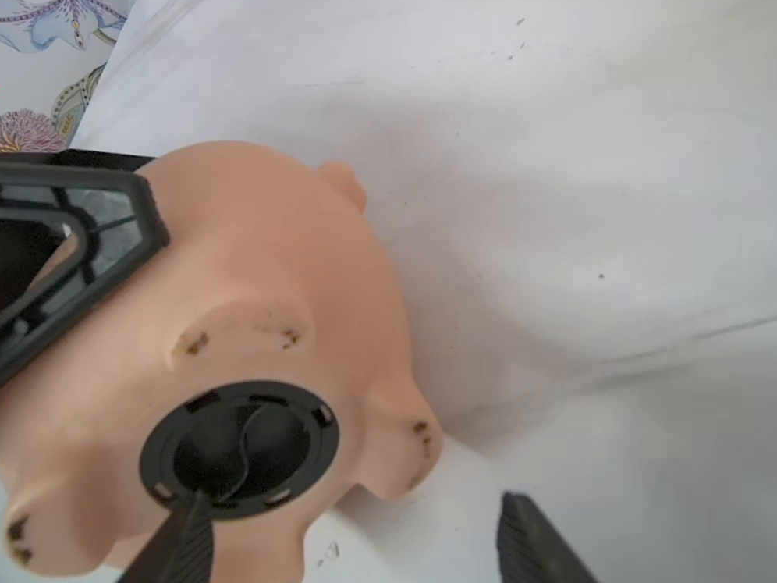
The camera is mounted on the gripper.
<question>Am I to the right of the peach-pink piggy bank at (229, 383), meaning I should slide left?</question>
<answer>yes</answer>
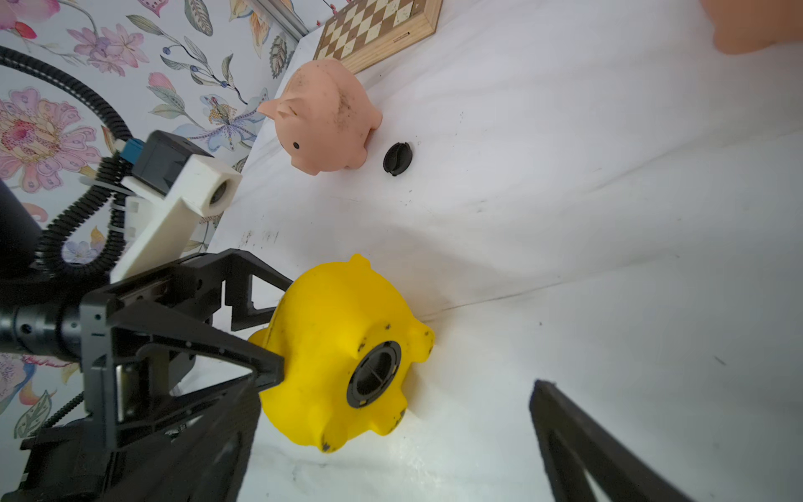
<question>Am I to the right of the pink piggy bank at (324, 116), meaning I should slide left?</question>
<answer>yes</answer>
